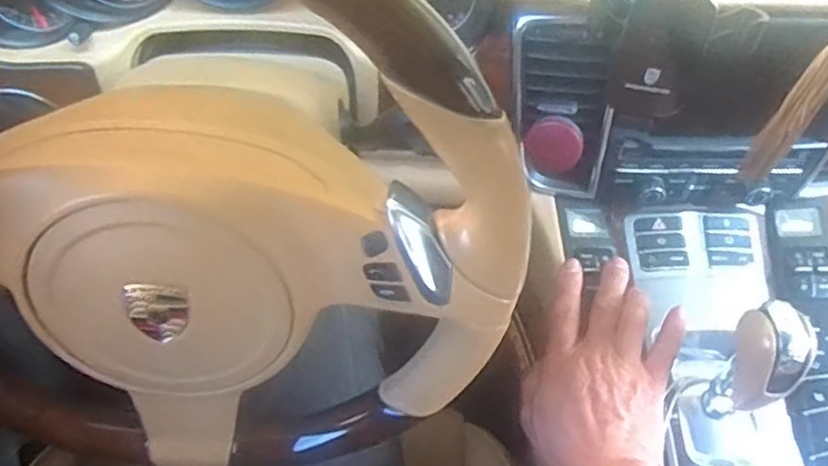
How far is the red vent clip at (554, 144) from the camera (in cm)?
50.3
